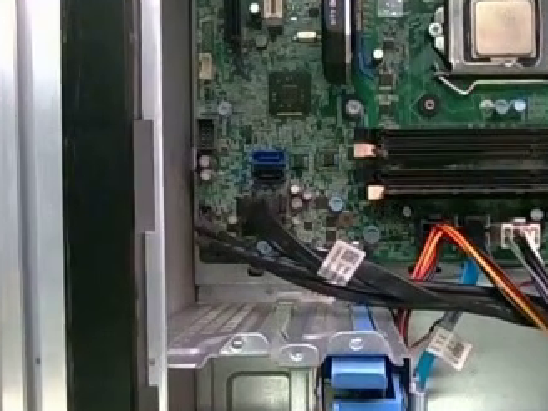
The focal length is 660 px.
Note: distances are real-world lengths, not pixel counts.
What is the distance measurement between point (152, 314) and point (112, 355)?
15mm

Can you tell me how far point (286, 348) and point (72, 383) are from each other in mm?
61

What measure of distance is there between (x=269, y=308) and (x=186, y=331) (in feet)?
0.22

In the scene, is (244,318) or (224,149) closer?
(244,318)

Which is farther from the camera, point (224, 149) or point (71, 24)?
point (224, 149)

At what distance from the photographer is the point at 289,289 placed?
0.35 metres

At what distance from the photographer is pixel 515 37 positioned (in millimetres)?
326

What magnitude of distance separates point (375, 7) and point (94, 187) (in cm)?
20.5

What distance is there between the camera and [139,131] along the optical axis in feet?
0.63

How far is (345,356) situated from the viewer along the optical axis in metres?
0.20

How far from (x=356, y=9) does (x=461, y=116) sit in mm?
93

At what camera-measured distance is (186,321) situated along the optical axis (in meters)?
0.28

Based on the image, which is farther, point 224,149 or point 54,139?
point 54,139

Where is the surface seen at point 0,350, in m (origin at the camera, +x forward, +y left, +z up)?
(0.372, 0.149, -0.080)

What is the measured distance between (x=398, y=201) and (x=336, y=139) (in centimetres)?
4.4

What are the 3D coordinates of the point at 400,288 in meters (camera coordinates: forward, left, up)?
(0.267, -0.052, -0.034)

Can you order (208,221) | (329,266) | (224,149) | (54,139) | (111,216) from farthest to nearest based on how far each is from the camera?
(54,139) > (224,149) > (208,221) > (329,266) > (111,216)

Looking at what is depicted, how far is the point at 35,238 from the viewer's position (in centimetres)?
37.1

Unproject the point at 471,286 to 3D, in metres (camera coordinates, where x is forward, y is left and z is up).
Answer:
(0.286, -0.088, -0.036)

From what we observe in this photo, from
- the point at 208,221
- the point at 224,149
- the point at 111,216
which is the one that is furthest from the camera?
the point at 224,149

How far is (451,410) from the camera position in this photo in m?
0.35

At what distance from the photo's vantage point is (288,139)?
339 mm

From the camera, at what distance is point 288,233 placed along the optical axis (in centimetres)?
28.1
